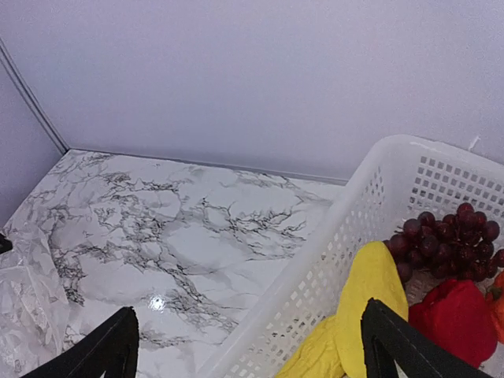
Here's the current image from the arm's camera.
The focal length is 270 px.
| the basket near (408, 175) sideways correction | 18.4 cm right |
| forward distance from the jaw tips along the gripper's axis to the basket | 18.6 cm |
